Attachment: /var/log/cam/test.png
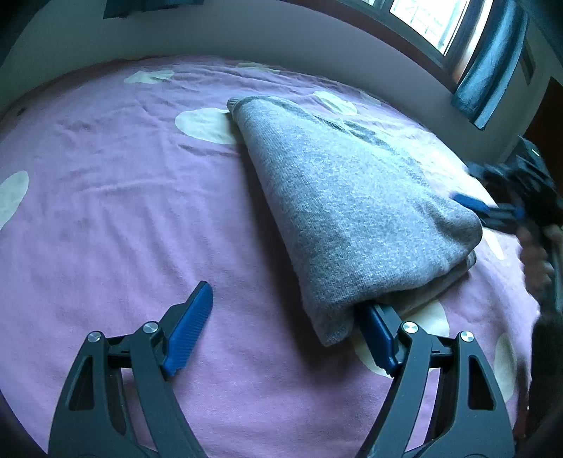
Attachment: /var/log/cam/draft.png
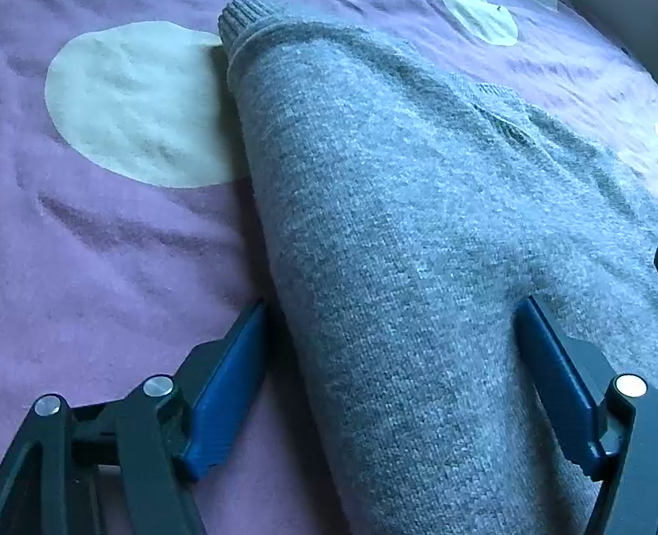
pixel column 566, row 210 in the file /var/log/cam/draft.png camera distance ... 15.8 cm
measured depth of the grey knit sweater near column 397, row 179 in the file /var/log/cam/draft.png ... 11.4 cm
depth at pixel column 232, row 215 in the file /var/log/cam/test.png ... 15.2 cm
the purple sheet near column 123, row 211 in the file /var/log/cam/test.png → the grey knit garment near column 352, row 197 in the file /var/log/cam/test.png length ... 15.7 cm
